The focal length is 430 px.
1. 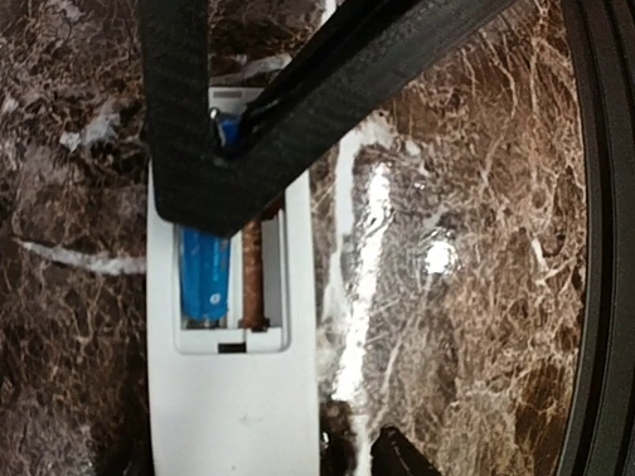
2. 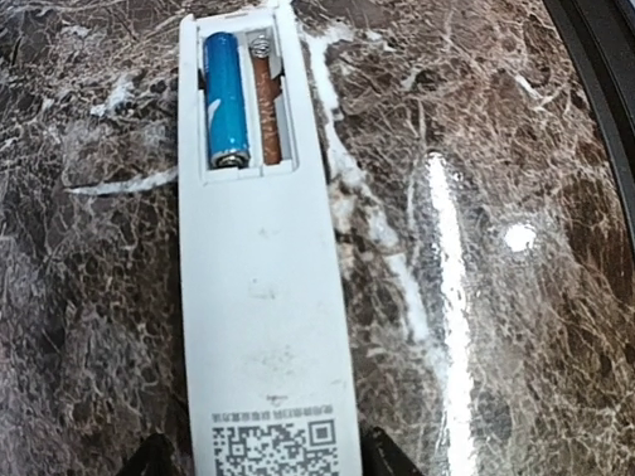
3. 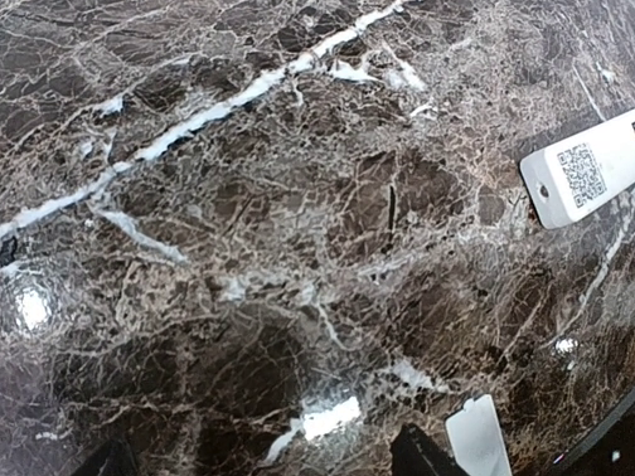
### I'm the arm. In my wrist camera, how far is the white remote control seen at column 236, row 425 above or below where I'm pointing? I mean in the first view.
Up: 1.7 centimetres

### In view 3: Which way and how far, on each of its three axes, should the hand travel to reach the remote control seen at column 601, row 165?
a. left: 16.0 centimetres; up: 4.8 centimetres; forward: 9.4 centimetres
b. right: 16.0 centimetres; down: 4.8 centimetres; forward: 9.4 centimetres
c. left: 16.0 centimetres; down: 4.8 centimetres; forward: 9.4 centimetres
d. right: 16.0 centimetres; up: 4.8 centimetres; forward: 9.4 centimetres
d

